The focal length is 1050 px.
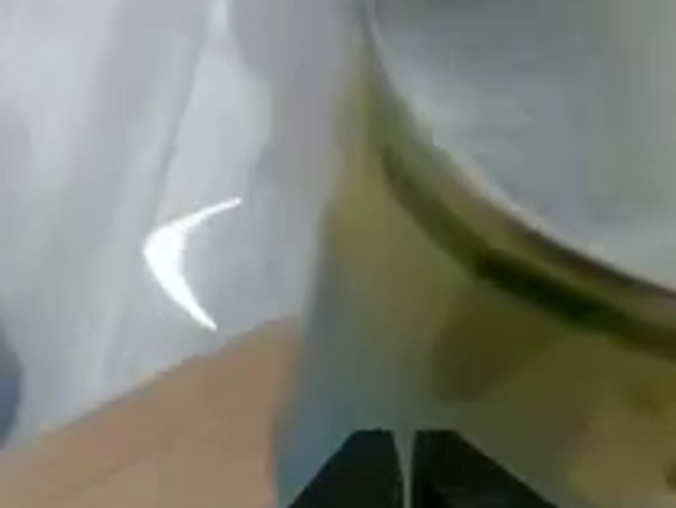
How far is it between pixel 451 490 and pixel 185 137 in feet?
1.103

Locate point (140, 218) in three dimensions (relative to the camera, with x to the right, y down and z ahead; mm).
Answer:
(-72, -12, 385)

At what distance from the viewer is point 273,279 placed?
373 millimetres

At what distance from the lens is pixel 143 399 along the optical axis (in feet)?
0.573

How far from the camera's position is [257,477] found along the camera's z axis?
0.554 feet

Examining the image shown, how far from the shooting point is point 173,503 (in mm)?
164

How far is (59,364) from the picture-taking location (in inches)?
13.55

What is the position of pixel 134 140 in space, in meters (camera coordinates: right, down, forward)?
(-0.078, -0.043, 0.406)

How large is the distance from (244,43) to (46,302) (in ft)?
0.489

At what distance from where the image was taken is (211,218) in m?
0.388

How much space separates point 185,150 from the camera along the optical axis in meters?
0.407

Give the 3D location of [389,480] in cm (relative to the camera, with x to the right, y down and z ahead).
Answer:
(0.4, 2.0, 9.1)

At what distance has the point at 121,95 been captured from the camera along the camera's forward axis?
1.380 ft

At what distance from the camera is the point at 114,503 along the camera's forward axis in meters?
0.163
